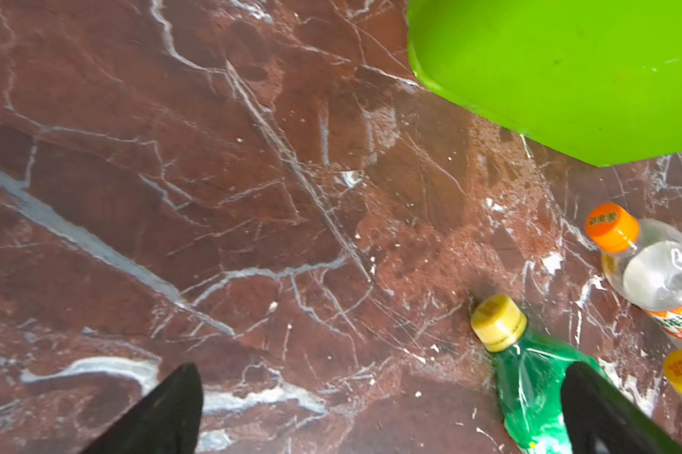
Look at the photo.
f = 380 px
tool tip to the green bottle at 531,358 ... 166 millimetres
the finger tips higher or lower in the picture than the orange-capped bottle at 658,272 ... lower
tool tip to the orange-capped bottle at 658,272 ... 260 millimetres
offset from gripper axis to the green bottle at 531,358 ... right by 91 millimetres, down by 105 millimetres
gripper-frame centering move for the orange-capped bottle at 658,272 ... right by 197 millimetres, down by 90 millimetres
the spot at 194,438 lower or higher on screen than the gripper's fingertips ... lower
